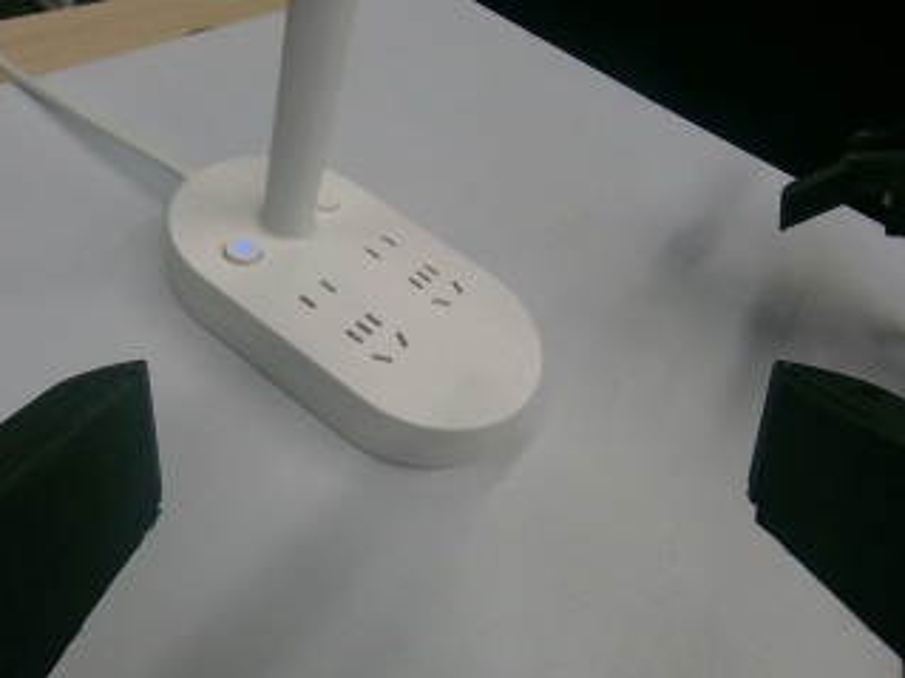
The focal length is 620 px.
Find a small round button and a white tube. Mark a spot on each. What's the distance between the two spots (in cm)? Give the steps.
Small round button: at (245, 253), depth ~ 25.1 cm
White tube: at (299, 174), depth ~ 24.2 cm
Difference across the image ~ 3.8 cm
Depth difference = 25.1 - 24.2 = 0.9 cm
Straight-line distance = sqrt(difference across the image**2 + depth difference**2) = sqrt(3.8**2 + 0.9**2) = 3.9 cm
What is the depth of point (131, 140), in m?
0.31
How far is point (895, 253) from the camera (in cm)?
46.8
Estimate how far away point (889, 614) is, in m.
0.07
